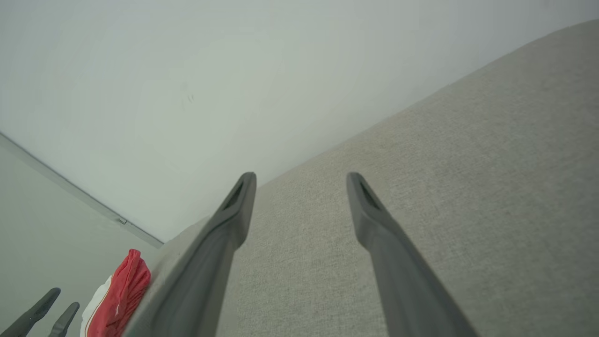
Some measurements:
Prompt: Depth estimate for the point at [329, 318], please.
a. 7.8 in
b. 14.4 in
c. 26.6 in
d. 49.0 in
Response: a

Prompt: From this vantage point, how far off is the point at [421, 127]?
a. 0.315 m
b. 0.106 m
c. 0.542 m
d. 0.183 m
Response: a

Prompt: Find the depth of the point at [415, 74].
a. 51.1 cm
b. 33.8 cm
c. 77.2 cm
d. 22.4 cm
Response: a

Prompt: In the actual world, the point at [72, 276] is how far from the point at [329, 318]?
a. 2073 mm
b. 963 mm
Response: b

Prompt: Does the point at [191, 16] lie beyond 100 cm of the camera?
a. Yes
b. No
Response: b

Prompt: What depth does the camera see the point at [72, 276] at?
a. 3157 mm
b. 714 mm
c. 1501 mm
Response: b

